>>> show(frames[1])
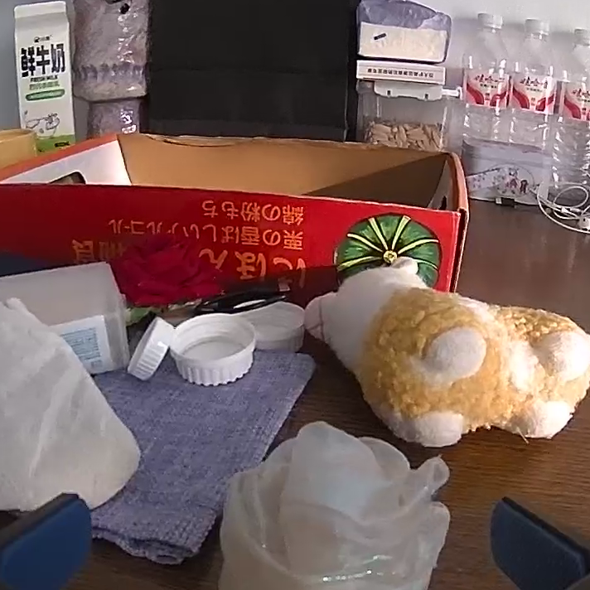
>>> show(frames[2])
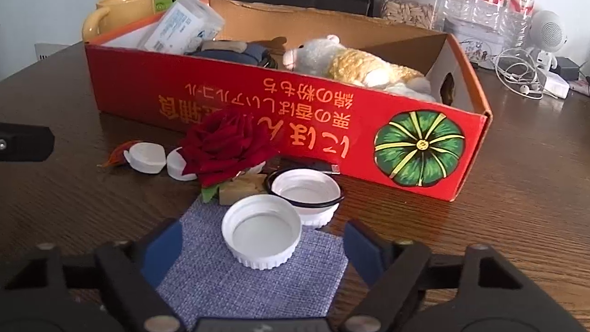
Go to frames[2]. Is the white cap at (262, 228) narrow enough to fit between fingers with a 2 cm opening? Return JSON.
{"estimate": false}
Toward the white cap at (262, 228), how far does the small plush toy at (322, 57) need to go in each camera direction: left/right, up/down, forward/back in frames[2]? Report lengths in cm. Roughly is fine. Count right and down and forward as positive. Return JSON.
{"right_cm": -5, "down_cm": 12, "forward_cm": -11}
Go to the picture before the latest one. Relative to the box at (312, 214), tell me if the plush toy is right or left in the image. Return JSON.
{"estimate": "right"}
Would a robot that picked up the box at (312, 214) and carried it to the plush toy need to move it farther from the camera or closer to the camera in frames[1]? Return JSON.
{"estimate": "closer"}
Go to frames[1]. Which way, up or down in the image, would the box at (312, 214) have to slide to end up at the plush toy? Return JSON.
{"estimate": "down"}
